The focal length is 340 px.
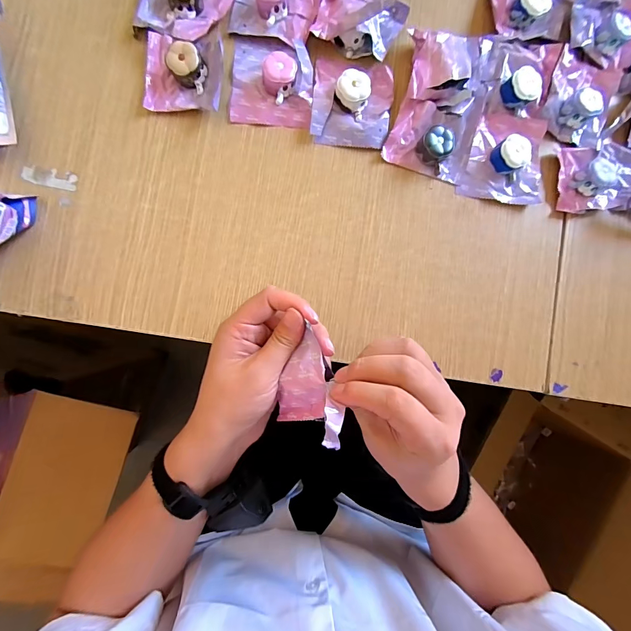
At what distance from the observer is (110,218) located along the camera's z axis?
337 mm

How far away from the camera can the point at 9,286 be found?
1.080 feet

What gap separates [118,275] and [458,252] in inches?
13.74

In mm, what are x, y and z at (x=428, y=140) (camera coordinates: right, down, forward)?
(115, -178, 346)

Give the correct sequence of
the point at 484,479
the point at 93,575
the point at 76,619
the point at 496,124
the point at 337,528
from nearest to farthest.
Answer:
the point at 76,619 → the point at 93,575 → the point at 496,124 → the point at 337,528 → the point at 484,479

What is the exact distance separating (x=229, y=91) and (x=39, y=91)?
0.183 m

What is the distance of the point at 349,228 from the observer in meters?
0.354

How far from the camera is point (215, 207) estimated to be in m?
0.346

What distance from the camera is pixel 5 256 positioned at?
1.082ft

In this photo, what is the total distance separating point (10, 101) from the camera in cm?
32.3

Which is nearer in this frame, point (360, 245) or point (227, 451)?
point (227, 451)

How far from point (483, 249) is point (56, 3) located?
499mm

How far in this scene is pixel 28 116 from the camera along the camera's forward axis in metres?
0.329

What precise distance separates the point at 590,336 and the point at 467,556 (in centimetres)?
26.3

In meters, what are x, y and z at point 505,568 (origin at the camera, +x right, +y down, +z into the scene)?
(0.190, 0.253, 0.340)

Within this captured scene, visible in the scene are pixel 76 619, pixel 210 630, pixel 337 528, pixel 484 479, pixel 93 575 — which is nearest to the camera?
pixel 210 630

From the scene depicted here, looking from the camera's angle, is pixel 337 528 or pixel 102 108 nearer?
pixel 102 108

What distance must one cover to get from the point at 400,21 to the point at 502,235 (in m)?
0.253

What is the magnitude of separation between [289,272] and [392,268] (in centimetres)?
10.8

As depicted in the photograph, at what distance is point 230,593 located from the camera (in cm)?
30.3

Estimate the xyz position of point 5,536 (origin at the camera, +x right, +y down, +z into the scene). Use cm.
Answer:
(-47.6, 33.9, 52.3)

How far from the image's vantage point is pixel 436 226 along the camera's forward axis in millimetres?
362

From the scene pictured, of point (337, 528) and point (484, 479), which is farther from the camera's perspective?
point (484, 479)
